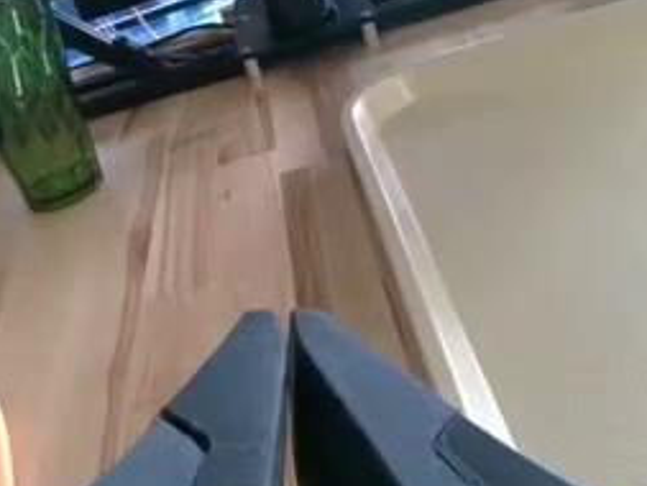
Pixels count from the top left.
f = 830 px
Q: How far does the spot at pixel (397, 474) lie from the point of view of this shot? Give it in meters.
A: Approximately 0.067 m.
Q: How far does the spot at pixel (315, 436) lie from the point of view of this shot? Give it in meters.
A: Approximately 0.090 m.
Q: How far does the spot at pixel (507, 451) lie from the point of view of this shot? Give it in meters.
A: Approximately 0.072 m.
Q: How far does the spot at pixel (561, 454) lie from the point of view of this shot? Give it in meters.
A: Approximately 0.309 m.
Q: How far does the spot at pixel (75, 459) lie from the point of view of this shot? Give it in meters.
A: Approximately 0.368 m.
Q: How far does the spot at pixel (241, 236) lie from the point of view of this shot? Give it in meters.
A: Approximately 0.499 m.
